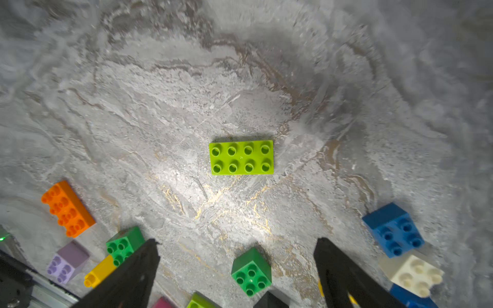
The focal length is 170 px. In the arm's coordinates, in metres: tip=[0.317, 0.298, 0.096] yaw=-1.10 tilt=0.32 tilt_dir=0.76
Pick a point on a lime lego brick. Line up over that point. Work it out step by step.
Lime lego brick: pixel (245, 157)
Spot straight below the gripper: (248, 187)
Offset right in the image ≈ -0.003 m
Offset up in the image ≈ 0.032 m
Image right, in the arm's axes = (cos(yaw), sin(yaw)) = (cos(-1.10), sin(-1.10)) = (0.454, -0.891)
Image up, in the arm's axes = (-sin(yaw), cos(yaw)) = (0.891, 0.454)
Move = offset right × image right + offset up × image up = -0.003 × (0.454, -0.891) + 0.032 × (0.891, 0.454) = (0.027, 0.017) m
Goal = tip + move = (0.317, 0.298) + (0.027, 0.017) = (0.344, 0.315) m
Length of the move = √(0.027² + 0.017²) = 0.032 m
Lined up already (within 0.02 m)? 0.032 ≥ 0.02, so no
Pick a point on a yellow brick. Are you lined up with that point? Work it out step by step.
Yellow brick: pixel (105, 267)
Spot straight below the gripper: (248, 187)
Offset right in the image ≈ -0.167 m
Offset up in the image ≈ -0.095 m
Image right, in the arm's axes = (cos(yaw), sin(yaw)) = (cos(-1.10), sin(-1.10)) = (0.454, -0.891)
Image up, in the arm's axes = (-sin(yaw), cos(yaw)) = (0.891, 0.454)
Move = offset right × image right + offset up × image up = -0.167 × (0.454, -0.891) + (-0.095) × (0.891, 0.454) = (-0.160, 0.106) m
Goal = tip + move = (0.317, 0.298) + (-0.160, 0.106) = (0.157, 0.404) m
Length of the move = √((-0.160)² + 0.106²) = 0.192 m
Lined up (within 0.02 m)? 0.192 ≥ 0.02, so no
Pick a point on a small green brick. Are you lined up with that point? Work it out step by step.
Small green brick: pixel (250, 271)
Spot straight below the gripper: (248, 187)
Offset right in the image ≈ 0.004 m
Offset up in the image ≈ -0.081 m
Image right, in the arm's axes = (cos(yaw), sin(yaw)) = (cos(-1.10), sin(-1.10)) = (0.454, -0.891)
Image up, in the arm's axes = (-sin(yaw), cos(yaw)) = (0.891, 0.454)
Move = offset right × image right + offset up × image up = 0.004 × (0.454, -0.891) + (-0.081) × (0.891, 0.454) = (-0.070, -0.040) m
Goal = tip + move = (0.317, 0.298) + (-0.070, -0.040) = (0.247, 0.258) m
Length of the move = √((-0.070)² + (-0.040)²) = 0.081 m
Lined up (within 0.02 m)? 0.081 ≥ 0.02, so no
